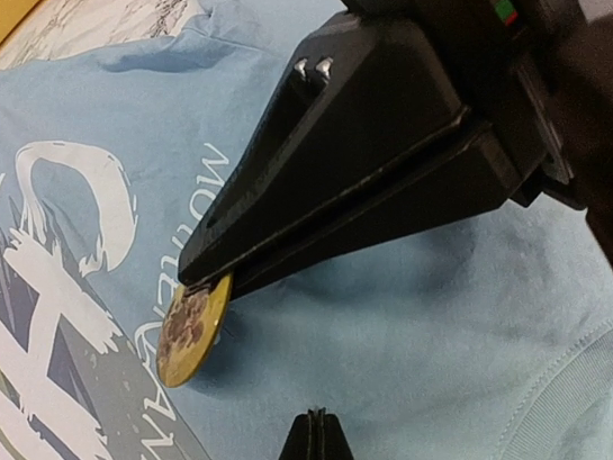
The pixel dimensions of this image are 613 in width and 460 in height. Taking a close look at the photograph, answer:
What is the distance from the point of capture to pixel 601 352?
11.1 cm

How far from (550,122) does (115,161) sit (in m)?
0.18

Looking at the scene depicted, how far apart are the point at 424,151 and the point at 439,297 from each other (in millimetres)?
73

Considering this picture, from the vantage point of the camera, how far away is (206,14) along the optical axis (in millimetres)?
212

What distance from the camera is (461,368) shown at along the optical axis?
116 millimetres

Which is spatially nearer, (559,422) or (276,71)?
(559,422)

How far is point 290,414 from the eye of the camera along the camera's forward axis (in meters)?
0.12

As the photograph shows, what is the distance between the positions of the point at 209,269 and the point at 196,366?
0.02 metres

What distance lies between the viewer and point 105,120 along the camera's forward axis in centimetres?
18.5

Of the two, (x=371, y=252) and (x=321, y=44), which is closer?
(x=321, y=44)

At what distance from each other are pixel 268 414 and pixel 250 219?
0.07 m

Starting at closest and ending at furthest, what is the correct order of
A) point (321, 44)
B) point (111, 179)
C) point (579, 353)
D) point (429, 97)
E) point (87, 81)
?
point (429, 97), point (321, 44), point (579, 353), point (111, 179), point (87, 81)

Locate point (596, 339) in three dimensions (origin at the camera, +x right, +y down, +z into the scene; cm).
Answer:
(11.2, 4.2, 11.3)

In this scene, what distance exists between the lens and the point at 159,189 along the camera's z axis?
0.526ft

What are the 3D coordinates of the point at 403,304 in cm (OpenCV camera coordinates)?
(3.4, 2.6, 12.8)

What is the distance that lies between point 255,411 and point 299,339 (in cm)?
3.0

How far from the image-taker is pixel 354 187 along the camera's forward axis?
74mm

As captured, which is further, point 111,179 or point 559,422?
point 111,179

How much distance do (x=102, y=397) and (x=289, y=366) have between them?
7.8 centimetres

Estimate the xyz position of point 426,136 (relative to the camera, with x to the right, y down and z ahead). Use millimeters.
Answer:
(22, -17, 65)

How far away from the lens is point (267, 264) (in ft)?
0.29

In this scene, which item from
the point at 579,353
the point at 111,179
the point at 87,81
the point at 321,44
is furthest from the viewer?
the point at 87,81

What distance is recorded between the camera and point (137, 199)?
16.0 centimetres
